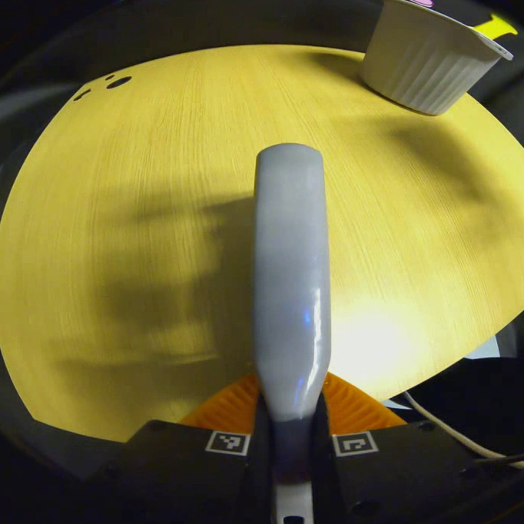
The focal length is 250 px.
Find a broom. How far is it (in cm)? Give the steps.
Pixel: (291, 272)
Edge pixels: (253, 338), (330, 338)
Apparent size = 330 - 253 = 77 px
Real size ≈ 3.5 cm
Distance = focal length × real size / apparent size = 250 × 3.5 / 77 = 11.4 cm
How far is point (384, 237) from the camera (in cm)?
19.0
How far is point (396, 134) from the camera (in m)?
0.23
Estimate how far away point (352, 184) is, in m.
0.20
